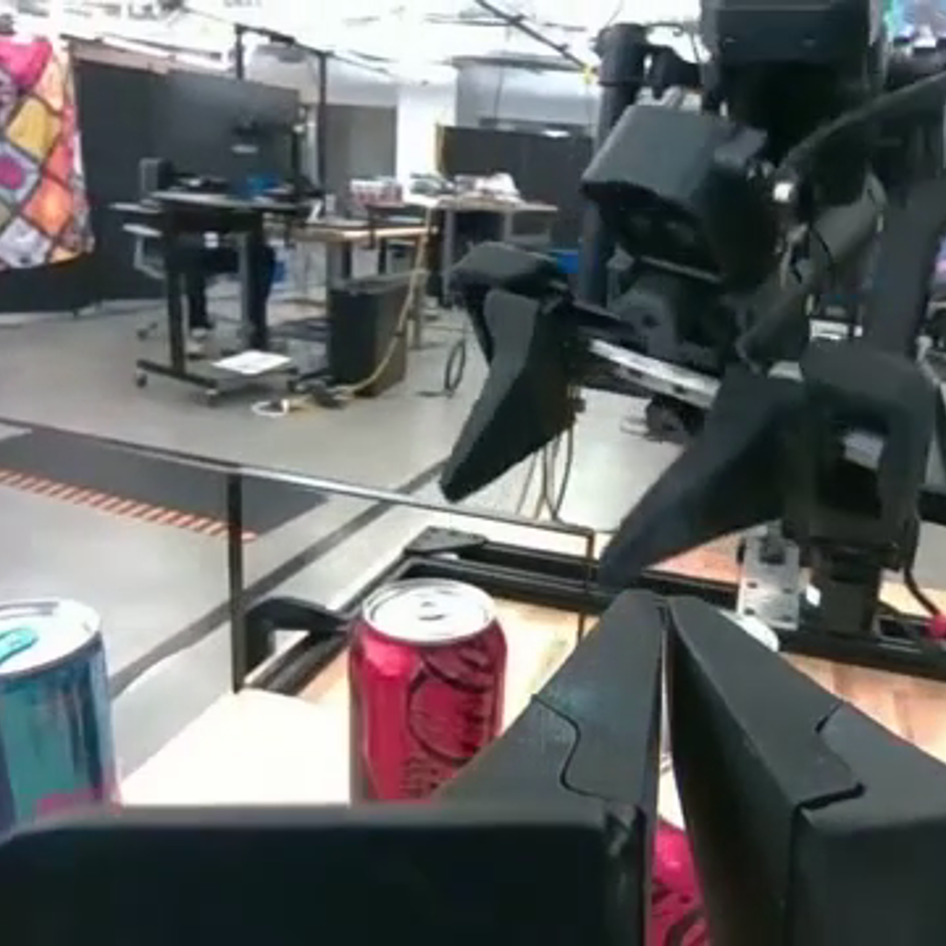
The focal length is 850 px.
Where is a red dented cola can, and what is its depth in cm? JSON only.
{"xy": [429, 645], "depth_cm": 34.2}
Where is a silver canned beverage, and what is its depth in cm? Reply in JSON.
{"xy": [14, 684], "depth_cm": 26.9}
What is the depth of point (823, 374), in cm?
25.3
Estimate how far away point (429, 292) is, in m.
5.384
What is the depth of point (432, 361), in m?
5.088
